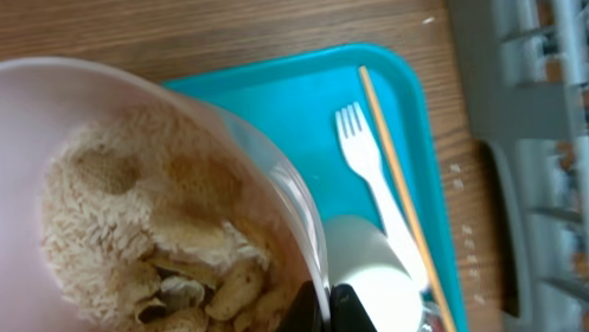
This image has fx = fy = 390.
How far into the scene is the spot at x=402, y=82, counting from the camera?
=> 27.4 cm
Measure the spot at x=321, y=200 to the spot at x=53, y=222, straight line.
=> 18.4 cm
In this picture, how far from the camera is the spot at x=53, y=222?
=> 13.5 cm
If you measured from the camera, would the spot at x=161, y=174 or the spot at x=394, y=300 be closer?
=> The spot at x=161, y=174
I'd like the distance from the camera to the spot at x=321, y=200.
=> 28.8 cm
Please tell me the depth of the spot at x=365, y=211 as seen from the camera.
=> 29.3 cm
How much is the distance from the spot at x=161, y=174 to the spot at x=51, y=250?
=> 4.5 cm
